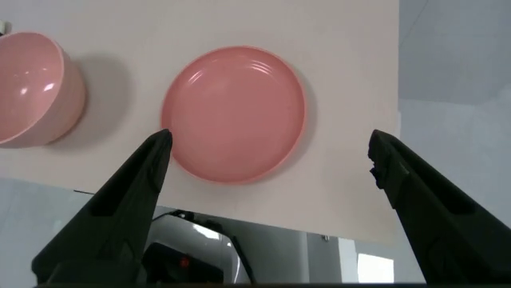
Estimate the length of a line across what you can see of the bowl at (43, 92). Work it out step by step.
True size ≈ 13.1 cm
Edge pixels: (43, 35), (43, 144)
Size in the image = 144 - 35 = 109 px
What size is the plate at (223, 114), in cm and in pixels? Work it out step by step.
True size ≈ 17.1 cm
Edge pixels: (161, 114), (306, 114)
Size in the image = 306 - 161 = 145 px
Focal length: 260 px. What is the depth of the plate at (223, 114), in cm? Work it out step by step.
Distance from the camera = focal length × true size / size in the image = 260 × 17.1 / 145 = 30.7 cm
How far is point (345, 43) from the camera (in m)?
0.322
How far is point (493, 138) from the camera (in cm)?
93.7
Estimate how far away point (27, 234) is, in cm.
120.4
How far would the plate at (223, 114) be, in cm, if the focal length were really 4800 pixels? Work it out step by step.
Distance from the camera = focal length × true size / size in the image = 4800 × 17.1 / 145 = 566.1 cm
